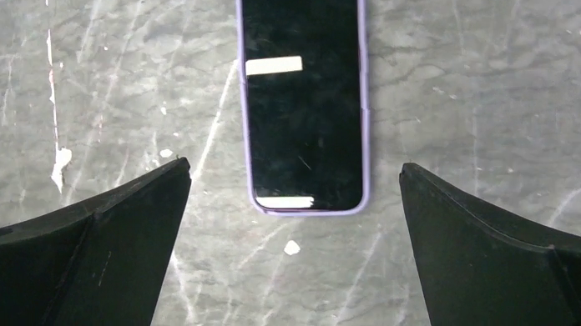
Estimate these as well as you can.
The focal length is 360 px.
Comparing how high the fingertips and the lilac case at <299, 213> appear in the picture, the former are higher.
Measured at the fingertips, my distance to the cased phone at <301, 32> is 99 mm.
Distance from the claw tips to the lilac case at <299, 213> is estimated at 84 mm.
